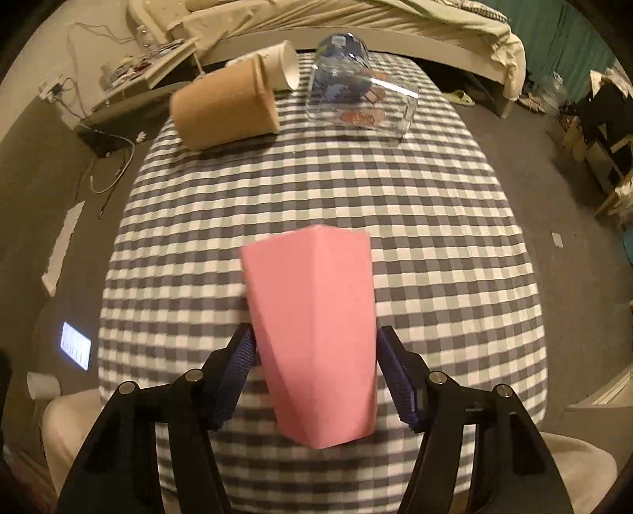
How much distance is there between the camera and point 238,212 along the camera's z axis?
18.6 cm

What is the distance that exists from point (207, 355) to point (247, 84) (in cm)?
20.7

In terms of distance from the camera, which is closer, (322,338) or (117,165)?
(322,338)

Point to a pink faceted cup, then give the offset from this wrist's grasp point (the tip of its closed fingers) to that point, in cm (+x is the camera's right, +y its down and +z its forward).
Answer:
(317, 328), offset (-0.1, -1.3, -4.1)

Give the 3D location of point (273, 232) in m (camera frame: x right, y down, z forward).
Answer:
(-0.032, -0.024, 0.178)

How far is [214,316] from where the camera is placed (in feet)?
0.51

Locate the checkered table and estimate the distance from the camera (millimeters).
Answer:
(396, 198), 183 millimeters

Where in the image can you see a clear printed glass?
[356, 95]

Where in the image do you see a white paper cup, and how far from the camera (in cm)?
(283,63), 20.4 cm

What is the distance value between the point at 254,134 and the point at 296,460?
0.854 ft

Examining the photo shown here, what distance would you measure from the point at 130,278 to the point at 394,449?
9.63 inches

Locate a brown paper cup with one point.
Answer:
(226, 107)

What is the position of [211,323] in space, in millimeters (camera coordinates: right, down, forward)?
(-73, 40, 155)

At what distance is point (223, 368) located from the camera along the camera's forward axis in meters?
0.08

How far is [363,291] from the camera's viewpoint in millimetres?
103

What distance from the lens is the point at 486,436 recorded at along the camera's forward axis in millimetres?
50

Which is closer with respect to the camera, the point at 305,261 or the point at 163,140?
the point at 305,261

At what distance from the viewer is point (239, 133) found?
188 millimetres

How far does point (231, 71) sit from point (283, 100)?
0.10 m

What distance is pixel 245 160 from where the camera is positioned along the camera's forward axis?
0.21 m

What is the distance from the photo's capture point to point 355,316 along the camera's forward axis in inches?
3.85

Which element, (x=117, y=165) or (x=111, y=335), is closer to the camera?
(x=111, y=335)
